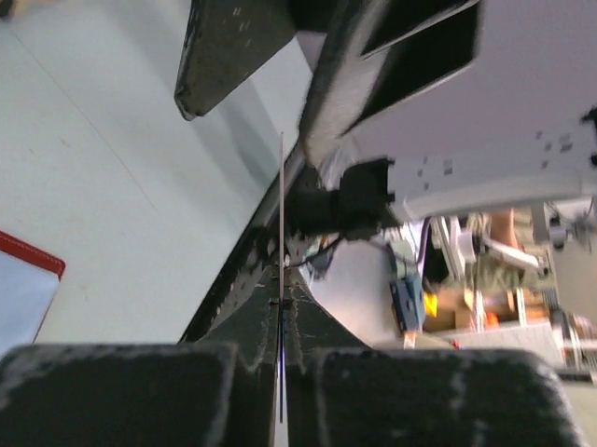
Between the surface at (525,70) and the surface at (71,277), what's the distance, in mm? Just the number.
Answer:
694
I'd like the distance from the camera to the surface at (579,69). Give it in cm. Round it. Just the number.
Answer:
62
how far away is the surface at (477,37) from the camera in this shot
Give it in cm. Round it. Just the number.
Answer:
14
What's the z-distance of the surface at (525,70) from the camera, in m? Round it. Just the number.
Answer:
0.64
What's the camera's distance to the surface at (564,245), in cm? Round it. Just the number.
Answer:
93
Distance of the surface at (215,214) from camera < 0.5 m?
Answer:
Yes
